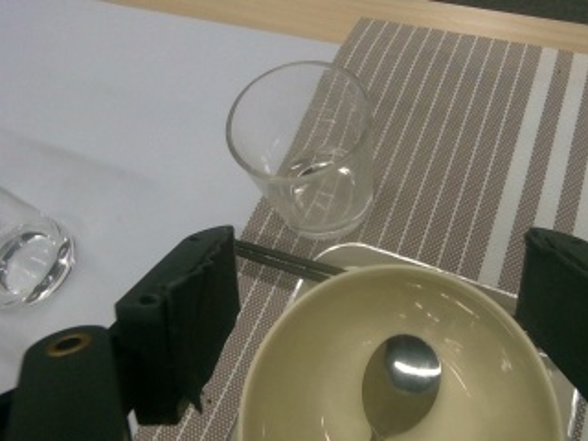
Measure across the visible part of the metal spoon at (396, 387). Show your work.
Actual size ≈ 3.6 cm
Endpoints: (362, 387), (438, 387)
Size in the image = 438 - 362 = 76 px
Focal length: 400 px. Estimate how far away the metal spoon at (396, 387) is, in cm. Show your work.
Distance = focal length · actual size / size in the image = 400 · 3.6 / 76 = 18.9 cm
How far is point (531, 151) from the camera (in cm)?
26.7
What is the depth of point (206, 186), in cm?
28.8
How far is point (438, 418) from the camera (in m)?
0.196
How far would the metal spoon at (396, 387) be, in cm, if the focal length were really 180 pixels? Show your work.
Distance = focal length · actual size / size in the image = 180 · 3.6 / 76 = 8.5 cm
